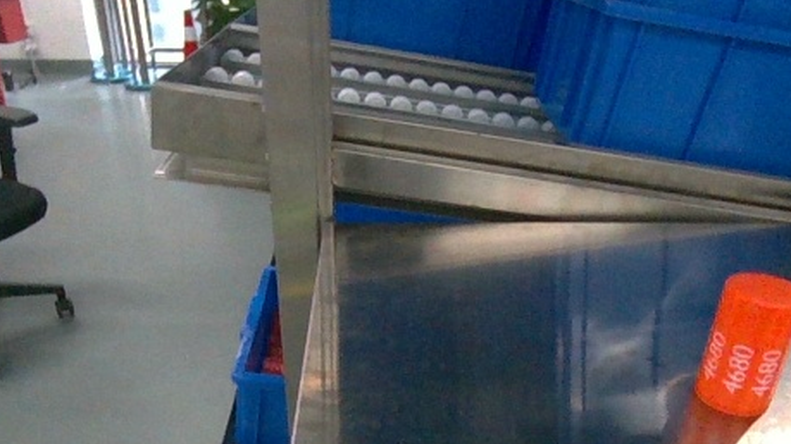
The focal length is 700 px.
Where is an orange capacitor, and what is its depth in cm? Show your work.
Pixel: (762, 307)
Opposite edges: (727, 411), (772, 276)
Span in the image = √((772 - 727)² + (411 - 276)²) = 142 px
Physical span ≈ 9.1 cm
Distance = focal length × physical span / span in the image = 700 × 9.1 / 142 = 44.9 cm
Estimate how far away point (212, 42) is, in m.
1.027
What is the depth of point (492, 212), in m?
0.771
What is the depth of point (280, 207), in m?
0.725
